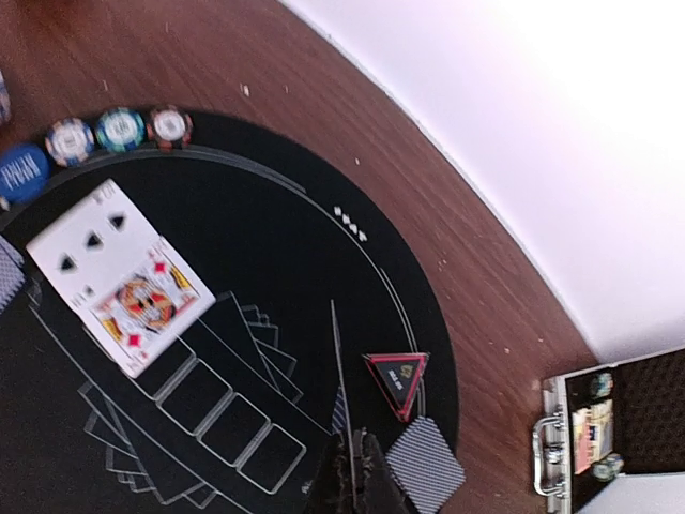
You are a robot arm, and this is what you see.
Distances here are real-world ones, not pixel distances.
Between the point at x=172, y=186 and the point at x=611, y=427, the distance is 68.4 cm.
Comparing how far the point at x=172, y=186 and the point at x=611, y=427 are from the camera, the farther is the point at x=611, y=427.
From the camera's viewpoint, the closer of the point at x=61, y=336 and the point at x=78, y=142 is the point at x=61, y=336.
The camera's distance to the point at x=363, y=468 comes out to 7.2 cm.
The point at x=268, y=354 has a depth from the camera of 25.8 cm.
From the lens, the point at x=197, y=117 is about 29.4 cm away.
The vector from the point at x=61, y=336 to the point at x=78, y=142 has a length of 14.9 cm.
